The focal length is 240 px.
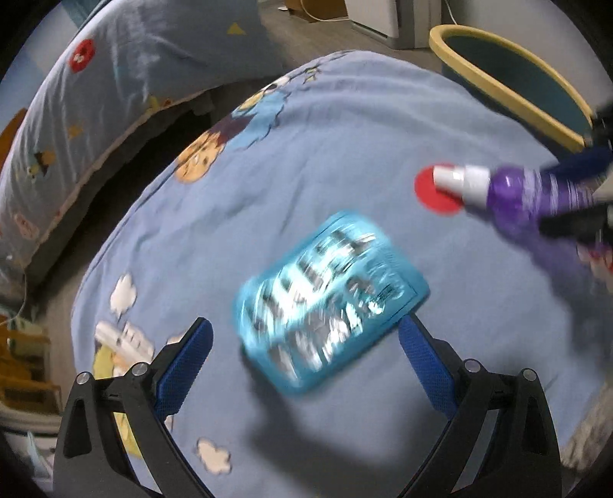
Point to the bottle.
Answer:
(517, 195)

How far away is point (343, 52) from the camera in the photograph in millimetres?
199

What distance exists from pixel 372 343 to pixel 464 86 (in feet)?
0.770

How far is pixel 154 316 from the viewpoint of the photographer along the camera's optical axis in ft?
0.494

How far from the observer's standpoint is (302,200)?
0.489ft

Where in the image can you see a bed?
[115,77]

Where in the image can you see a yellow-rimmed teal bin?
(498, 77)

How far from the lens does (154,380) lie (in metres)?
0.060

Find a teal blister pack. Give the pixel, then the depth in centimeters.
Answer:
(330, 299), 11.8 centimeters

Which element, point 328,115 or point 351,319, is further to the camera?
point 328,115

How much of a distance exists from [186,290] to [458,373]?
0.165 meters

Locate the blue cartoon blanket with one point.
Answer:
(345,153)

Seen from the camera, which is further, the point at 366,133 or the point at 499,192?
the point at 366,133

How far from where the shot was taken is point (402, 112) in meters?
0.147

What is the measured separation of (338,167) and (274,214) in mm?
53

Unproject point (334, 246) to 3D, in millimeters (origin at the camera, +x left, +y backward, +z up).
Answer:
(-15, -129, 4)

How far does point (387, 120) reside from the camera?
149 mm

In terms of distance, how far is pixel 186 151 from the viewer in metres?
0.192

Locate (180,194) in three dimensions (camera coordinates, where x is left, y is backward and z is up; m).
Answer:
(0.110, -0.180, 0.051)

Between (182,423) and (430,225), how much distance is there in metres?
0.211

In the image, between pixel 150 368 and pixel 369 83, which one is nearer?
pixel 150 368

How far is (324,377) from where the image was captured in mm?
110
